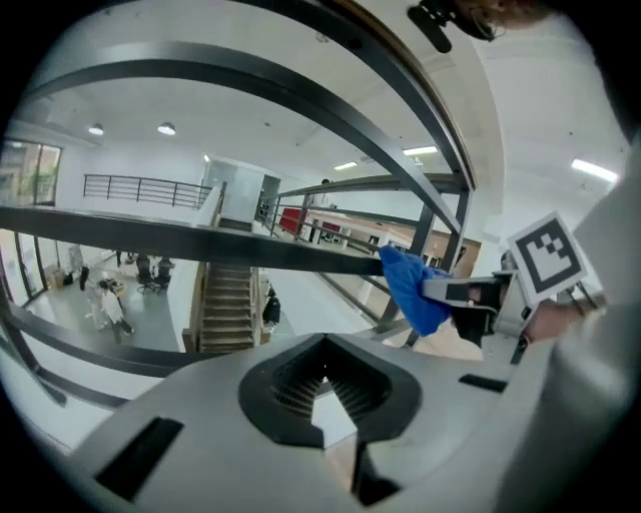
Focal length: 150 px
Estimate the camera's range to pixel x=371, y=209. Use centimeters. Its depth is about 563.3 centimeters.
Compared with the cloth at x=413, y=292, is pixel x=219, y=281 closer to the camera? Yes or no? no
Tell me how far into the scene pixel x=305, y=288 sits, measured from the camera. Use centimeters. Looks like 131.8 centimeters.
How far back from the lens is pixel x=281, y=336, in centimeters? I'd say 416.2 centimeters.
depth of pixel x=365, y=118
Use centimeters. 15.2 centimeters or so.
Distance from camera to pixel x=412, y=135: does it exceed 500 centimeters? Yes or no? no
